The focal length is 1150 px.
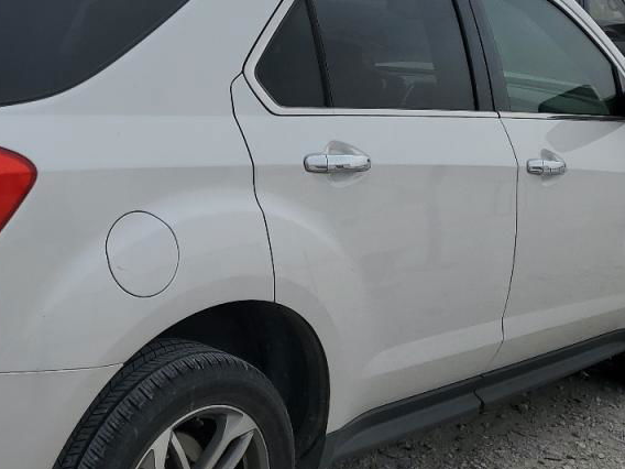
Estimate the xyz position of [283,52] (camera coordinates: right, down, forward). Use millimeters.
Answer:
(-73, -440, 2817)

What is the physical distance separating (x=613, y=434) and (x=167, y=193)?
2.71m

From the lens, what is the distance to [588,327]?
4.13 meters

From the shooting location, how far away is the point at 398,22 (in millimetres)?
3270

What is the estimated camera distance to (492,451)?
4274mm

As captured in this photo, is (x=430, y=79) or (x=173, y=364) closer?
(x=173, y=364)

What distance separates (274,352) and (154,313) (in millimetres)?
677

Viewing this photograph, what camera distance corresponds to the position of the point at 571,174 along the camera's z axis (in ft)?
12.4

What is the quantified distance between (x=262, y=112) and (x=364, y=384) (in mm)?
834

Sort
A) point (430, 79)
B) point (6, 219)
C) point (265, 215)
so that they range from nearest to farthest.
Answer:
point (6, 219) → point (265, 215) → point (430, 79)

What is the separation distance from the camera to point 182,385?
247cm

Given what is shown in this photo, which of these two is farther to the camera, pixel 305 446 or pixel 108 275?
pixel 305 446

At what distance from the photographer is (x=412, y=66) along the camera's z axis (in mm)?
3280

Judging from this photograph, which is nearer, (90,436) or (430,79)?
(90,436)

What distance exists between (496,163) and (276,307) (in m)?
0.97

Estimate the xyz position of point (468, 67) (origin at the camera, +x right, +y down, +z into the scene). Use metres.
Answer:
(0.45, -0.49, 3.48)

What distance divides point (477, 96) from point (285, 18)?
862 millimetres

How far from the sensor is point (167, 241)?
94.6 inches

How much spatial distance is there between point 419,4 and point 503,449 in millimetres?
1763

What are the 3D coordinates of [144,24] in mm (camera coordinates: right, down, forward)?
(-366, -458, 2504)

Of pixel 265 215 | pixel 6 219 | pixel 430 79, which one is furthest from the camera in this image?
pixel 430 79

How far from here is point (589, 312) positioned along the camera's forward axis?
13.4 ft

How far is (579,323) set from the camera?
13.3 feet
